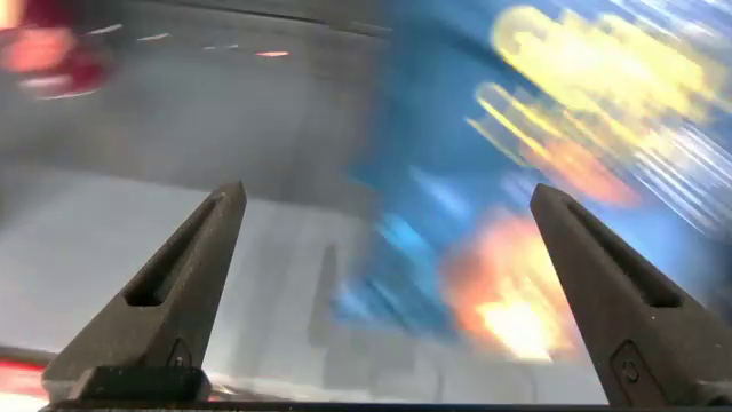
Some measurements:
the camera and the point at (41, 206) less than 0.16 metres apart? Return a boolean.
false

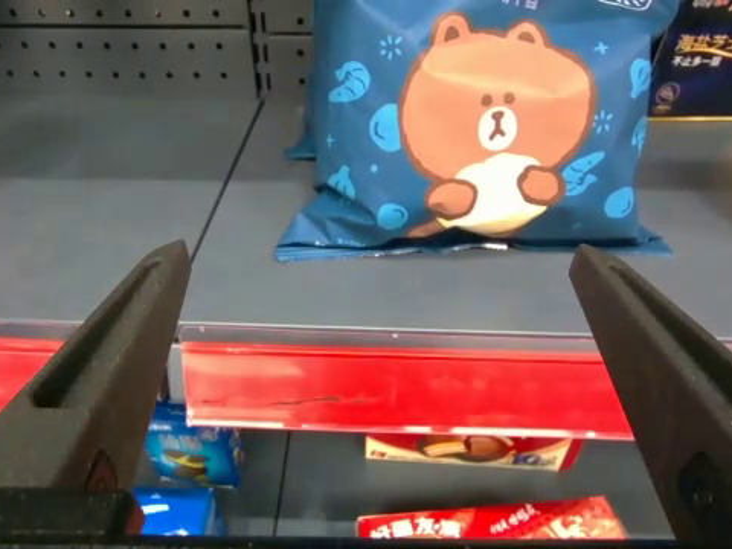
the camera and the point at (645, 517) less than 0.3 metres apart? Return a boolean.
false

